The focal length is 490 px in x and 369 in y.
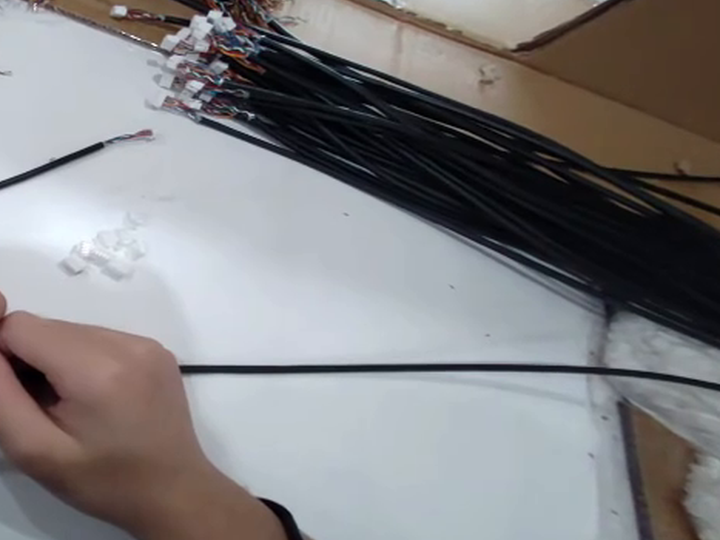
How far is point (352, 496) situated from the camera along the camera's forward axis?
0.28 m

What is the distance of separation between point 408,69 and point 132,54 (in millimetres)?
238

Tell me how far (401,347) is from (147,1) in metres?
0.33

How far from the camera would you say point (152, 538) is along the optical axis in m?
0.17

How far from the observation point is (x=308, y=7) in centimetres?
42.8

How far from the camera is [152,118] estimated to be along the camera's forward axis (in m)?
0.28

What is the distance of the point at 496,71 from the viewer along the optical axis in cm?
53.1

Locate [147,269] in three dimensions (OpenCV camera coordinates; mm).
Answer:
(-90, 2, 242)

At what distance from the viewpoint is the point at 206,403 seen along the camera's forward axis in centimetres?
24.2

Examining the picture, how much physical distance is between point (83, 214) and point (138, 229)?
0.103 ft

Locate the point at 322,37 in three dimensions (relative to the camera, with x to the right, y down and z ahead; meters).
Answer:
(-0.018, -0.236, 0.422)

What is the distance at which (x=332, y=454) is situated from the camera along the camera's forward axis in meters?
0.28

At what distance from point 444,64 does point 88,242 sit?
384mm

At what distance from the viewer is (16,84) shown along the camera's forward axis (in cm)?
22.6

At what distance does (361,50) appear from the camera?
0.45 meters

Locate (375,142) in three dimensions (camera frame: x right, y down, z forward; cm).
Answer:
(1.1, -10.6, 36.7)
